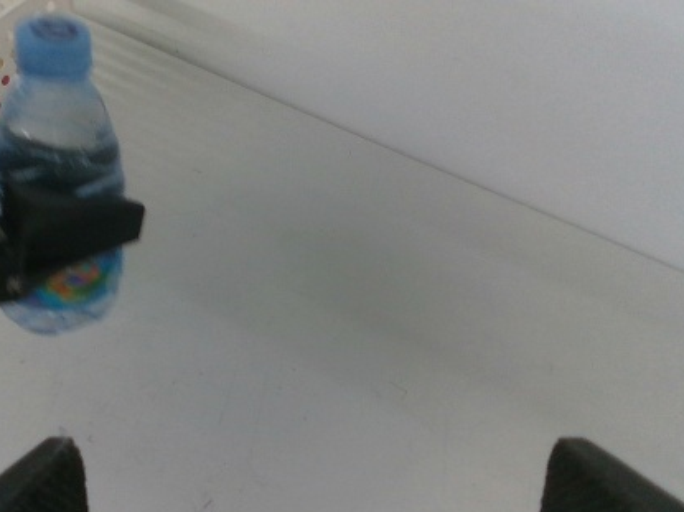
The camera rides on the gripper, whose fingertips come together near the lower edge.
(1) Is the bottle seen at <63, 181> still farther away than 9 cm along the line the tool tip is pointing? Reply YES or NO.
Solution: YES
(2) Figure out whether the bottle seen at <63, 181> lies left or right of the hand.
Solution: left
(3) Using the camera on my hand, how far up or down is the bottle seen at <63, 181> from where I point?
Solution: up by 0.8 cm
